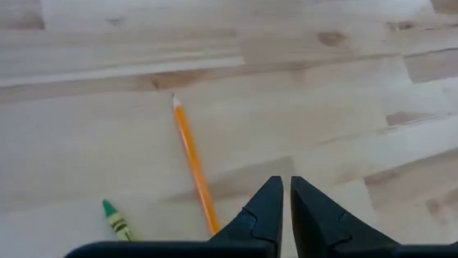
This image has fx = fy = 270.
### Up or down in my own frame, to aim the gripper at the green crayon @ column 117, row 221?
down

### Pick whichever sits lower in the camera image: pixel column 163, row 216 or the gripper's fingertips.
pixel column 163, row 216

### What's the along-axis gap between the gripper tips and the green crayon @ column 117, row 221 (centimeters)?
5.8 centimeters

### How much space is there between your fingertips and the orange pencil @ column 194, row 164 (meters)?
0.122 meters

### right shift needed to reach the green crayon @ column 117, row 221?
no

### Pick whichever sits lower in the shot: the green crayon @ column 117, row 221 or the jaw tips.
the green crayon @ column 117, row 221

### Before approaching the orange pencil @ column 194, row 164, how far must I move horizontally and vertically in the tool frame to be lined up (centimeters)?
6.6 centimeters left; 3.3 centimeters down

